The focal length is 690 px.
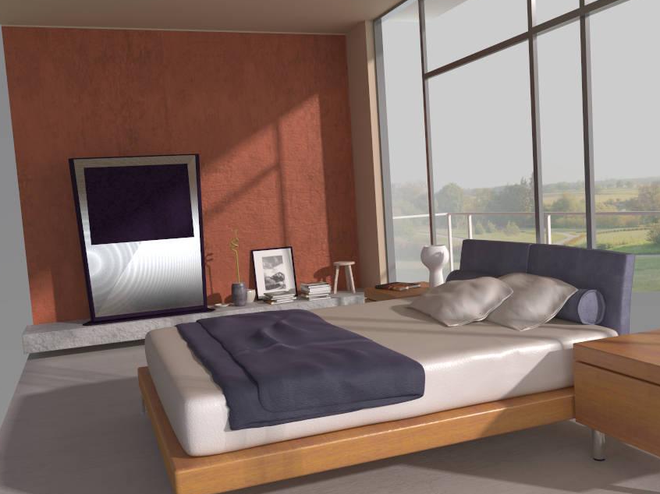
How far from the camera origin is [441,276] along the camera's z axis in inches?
211

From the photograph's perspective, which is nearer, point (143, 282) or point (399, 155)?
point (143, 282)

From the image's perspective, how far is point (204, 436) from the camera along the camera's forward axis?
2787 millimetres

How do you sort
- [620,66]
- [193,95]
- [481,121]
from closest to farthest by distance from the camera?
[193,95], [620,66], [481,121]

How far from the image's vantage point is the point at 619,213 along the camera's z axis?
522 cm

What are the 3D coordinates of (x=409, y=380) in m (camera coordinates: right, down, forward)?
(0.35, 0.59, 3.03)

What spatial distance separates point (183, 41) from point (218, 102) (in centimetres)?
69

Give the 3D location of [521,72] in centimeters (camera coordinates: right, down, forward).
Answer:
(635, -578, 2288)

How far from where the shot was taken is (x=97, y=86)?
7.00 metres

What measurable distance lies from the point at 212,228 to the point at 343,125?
1.89 meters

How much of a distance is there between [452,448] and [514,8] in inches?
862

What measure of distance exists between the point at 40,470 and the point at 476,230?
69.9 ft

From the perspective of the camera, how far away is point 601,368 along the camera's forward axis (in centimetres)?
309

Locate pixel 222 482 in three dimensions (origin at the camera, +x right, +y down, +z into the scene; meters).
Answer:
(-0.43, 0.94, 2.75)

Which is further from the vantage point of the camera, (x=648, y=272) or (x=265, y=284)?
(x=648, y=272)

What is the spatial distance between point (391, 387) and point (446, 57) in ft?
72.8

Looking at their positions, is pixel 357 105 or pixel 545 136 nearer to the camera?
pixel 357 105

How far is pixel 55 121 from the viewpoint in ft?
22.6

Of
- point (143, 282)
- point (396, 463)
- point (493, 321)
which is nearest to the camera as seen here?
point (396, 463)

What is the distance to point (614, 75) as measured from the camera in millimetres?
21917

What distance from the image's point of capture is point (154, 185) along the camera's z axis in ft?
22.4

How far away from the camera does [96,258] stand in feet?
21.8

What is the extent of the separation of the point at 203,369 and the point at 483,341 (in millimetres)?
1367
